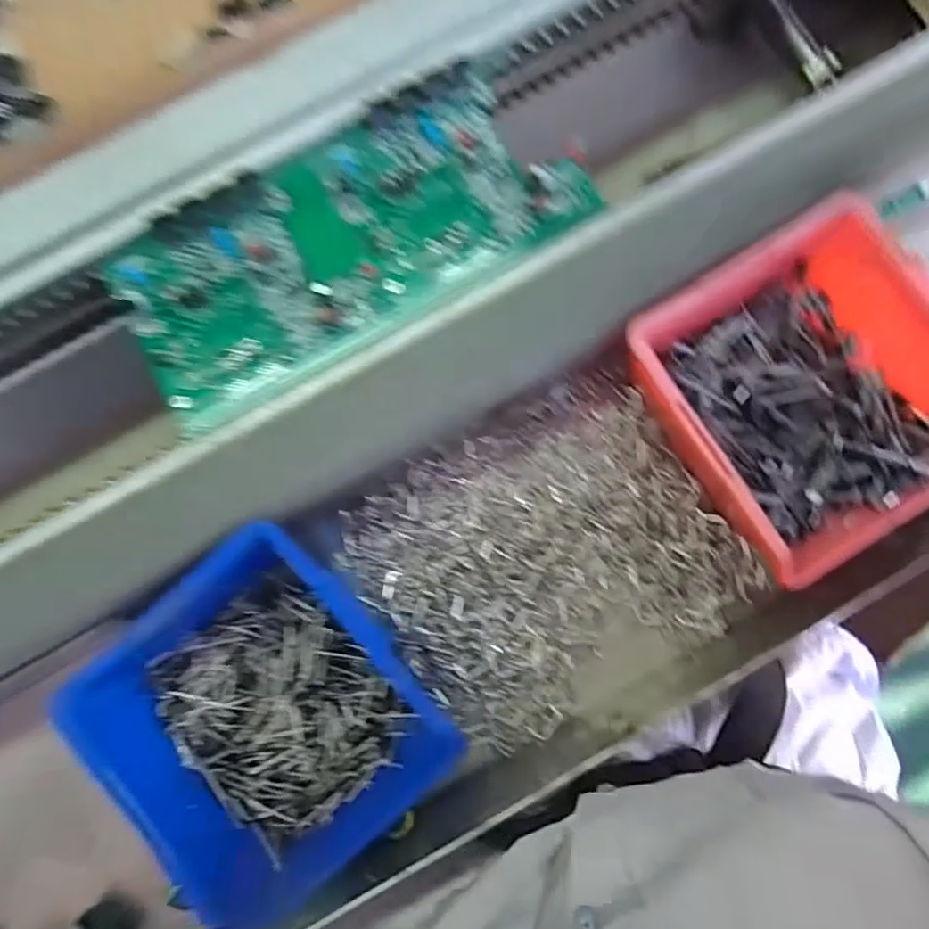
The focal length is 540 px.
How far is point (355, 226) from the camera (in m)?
0.242
